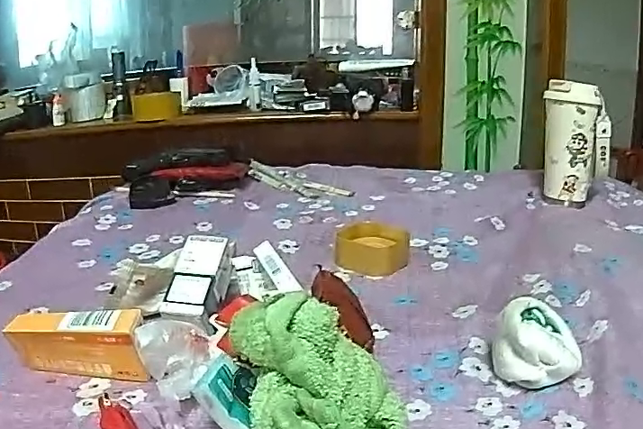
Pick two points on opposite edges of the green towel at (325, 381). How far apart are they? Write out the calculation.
Real size ≈ 6.9 cm
Opposite edges: (250, 414), (376, 360)
Size in pixels = √((376 - 250)² + (414 - 360)²) = 137 px
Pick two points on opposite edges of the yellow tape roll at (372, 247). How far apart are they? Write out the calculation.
Real size ≈ 7.4 cm
Opposite edges: (334, 246), (409, 251)
Size in pixels = √((409 - 334)² + (251 - 246)²) = 75 px
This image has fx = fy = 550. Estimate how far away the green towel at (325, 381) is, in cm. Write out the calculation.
Distance from the camera = focal length · real size / size in pixels = 550 · 6.9 / 137 = 27.7 cm
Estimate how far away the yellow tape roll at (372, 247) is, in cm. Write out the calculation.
Distance from the camera = focal length · real size / size in pixels = 550 · 7.4 / 75 = 54.3 cm
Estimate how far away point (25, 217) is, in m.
1.19
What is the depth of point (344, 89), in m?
1.07
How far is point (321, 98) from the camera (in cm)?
106.5
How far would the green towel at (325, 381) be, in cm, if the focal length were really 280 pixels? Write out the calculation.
Distance from the camera = focal length · real size / size in pixels = 280 · 6.9 / 137 = 14.1 cm
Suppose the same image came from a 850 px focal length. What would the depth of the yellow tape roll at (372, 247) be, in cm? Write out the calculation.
Distance from the camera = focal length · real size / size in pixels = 850 · 7.4 / 75 = 83.9 cm
